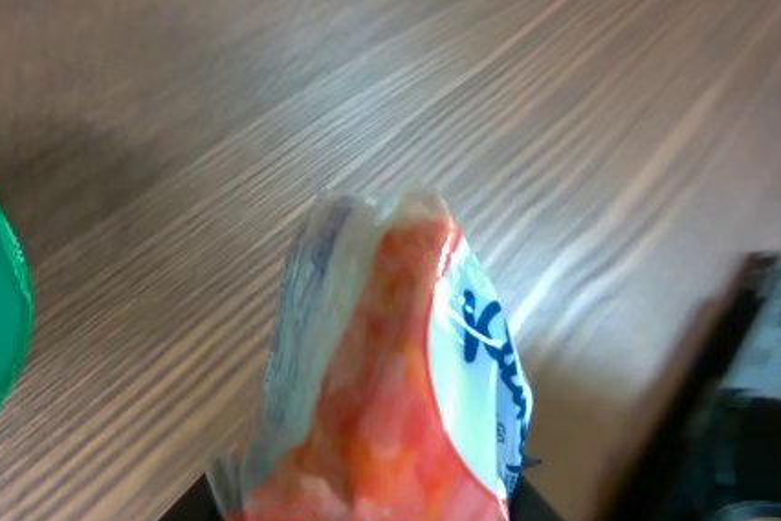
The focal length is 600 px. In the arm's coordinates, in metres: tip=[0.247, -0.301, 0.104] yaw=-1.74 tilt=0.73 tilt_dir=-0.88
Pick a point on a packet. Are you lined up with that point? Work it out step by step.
Packet: pixel (365, 488)
Going straight down, the gripper lands at: (357, 483)
Error right in the image ≈ -0.013 m
Error up in the image ≈ 0.007 m
Image right, in the arm's axes = (cos(yaw), sin(yaw)) = (cos(-1.74), sin(-1.74)) = (-0.168, -0.986)
Image up, in the arm's axes = (-sin(yaw), cos(yaw)) = (0.986, -0.168)
Move = error right * image right + error up * image up = -0.013 * (-0.168, -0.986) + 0.007 * (0.986, -0.168) = (0.009, 0.012) m
Goal = tip + move = (0.247, -0.301) + (0.009, 0.012) = (0.256, -0.289) m
Distance to move = sqrt(0.009^2 + 0.012^2) = 0.015 m
Lined up (within 0.02 m)? 0.015 < 0.02, so yes
